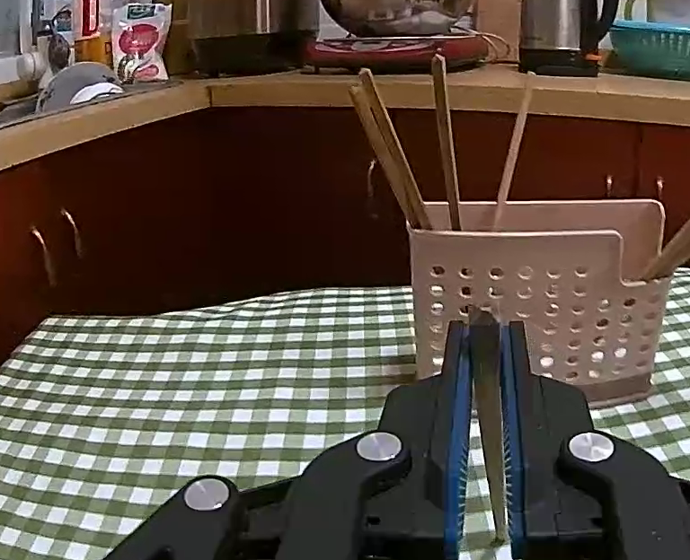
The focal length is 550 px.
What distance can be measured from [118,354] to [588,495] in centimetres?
51.0

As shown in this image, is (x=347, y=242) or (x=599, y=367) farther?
(x=347, y=242)

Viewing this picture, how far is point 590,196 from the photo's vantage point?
737mm

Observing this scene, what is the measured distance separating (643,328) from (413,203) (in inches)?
7.46

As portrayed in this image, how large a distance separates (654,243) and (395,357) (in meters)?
0.24

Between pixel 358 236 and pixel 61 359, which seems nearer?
pixel 61 359

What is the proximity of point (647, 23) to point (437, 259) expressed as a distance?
80.7cm

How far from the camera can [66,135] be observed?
26.34 inches

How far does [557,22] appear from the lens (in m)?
0.83

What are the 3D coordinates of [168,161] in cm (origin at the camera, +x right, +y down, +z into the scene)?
(-30.3, -18.5, 88.6)

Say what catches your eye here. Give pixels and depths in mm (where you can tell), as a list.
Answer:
- pale perforated utensil holder [540, 305]: 348 mm
- single chopstick [489, 432]

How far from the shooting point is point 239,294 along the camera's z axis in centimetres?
110.9

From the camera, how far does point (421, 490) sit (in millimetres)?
76

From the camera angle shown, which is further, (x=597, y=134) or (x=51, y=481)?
(x=597, y=134)

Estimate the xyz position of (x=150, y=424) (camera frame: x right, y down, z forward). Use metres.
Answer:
(-0.157, 0.115, 0.408)

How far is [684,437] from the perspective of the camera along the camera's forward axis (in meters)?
0.33

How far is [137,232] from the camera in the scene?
84.1cm

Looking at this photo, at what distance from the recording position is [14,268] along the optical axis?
627mm
